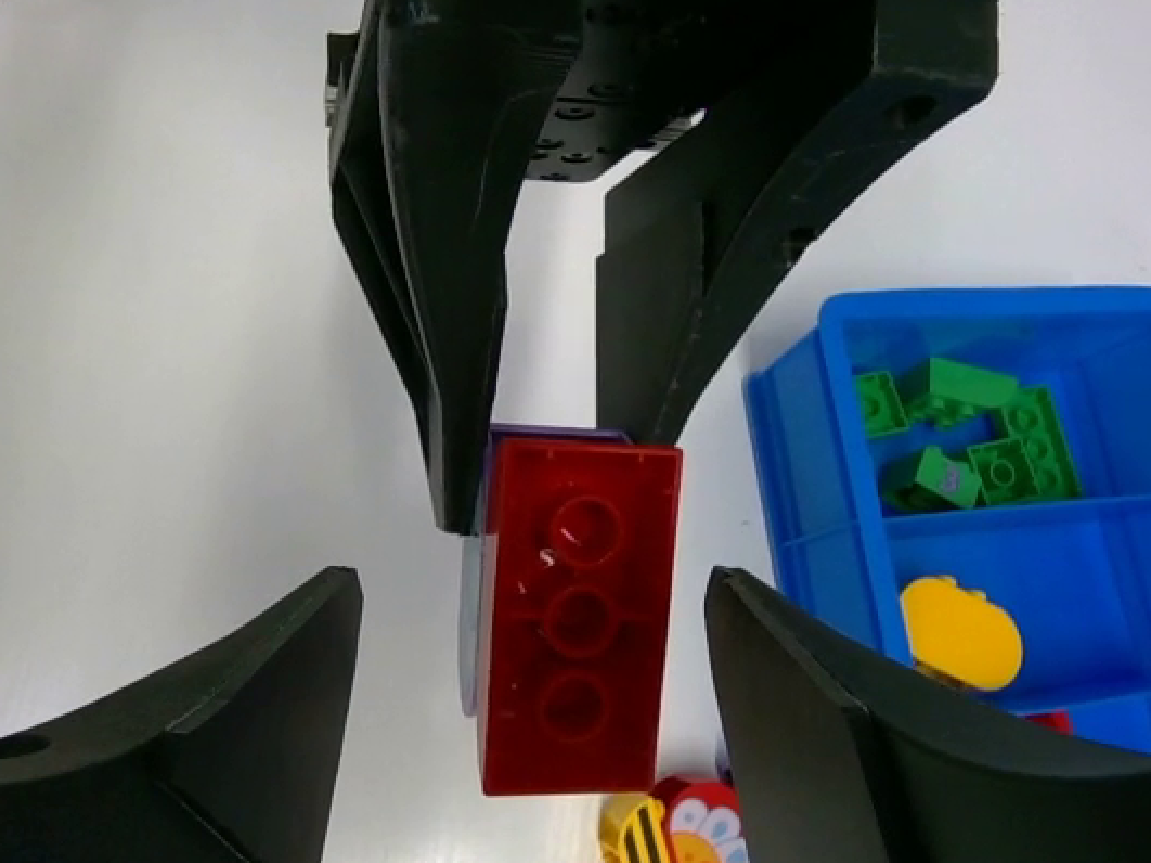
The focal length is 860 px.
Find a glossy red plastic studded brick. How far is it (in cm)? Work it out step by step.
Pixel: (582, 514)
Endpoints: (563, 792), (587, 442)
Size in pixels = sqrt((587 - 563)^2 + (792 - 442)^2) = 351 px
Real size ≈ 6.3 cm
Distance from the camera = focal length * real size / size in pixels = 860 * 6.3 / 351 = 15.4 cm
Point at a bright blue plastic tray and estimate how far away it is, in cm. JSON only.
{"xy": [1106, 580], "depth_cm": 42.9}
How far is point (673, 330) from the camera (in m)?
0.163
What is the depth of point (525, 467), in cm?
14.7
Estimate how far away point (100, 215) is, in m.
0.376
